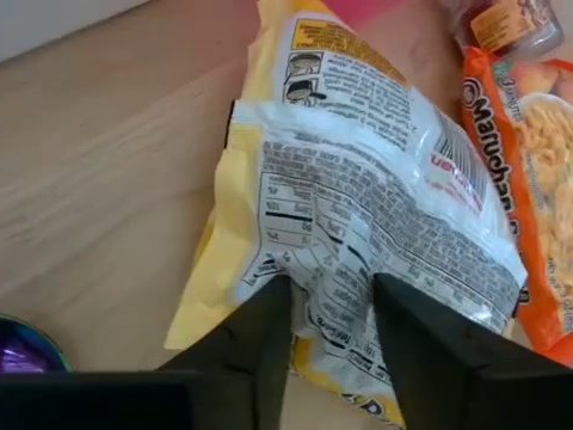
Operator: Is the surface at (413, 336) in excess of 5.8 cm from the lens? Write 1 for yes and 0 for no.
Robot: 1
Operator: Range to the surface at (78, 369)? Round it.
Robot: 11 cm.
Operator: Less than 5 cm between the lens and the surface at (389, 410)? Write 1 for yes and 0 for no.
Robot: 0
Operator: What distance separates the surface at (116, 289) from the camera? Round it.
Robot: 12 cm.
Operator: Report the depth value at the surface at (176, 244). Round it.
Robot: 13 cm.
